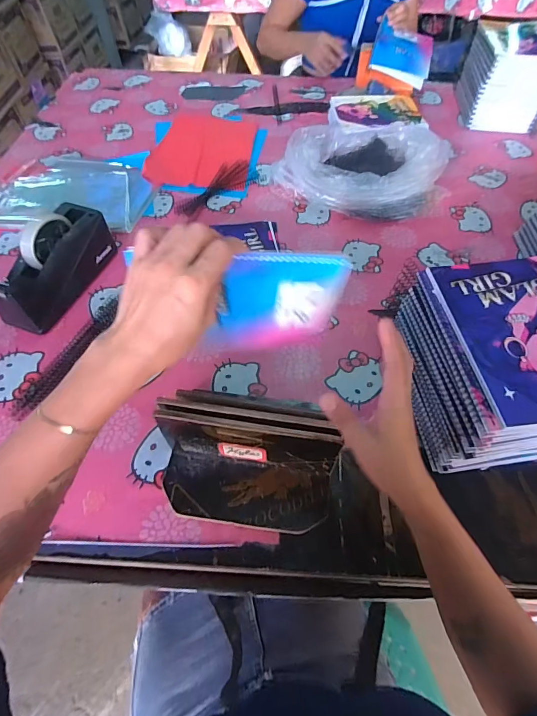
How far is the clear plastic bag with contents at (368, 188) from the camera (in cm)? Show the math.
Endpoints: (272, 170), (445, 169)
True size: about 34.8 cm
Apparent size = sqrt((445 - 272)^2 + (170 - 169)^2) = 173 px
Focal length: about 390 px
Depth = focal length * true size / apparent size = 390 * 34.8 / 173 = 78.5 cm
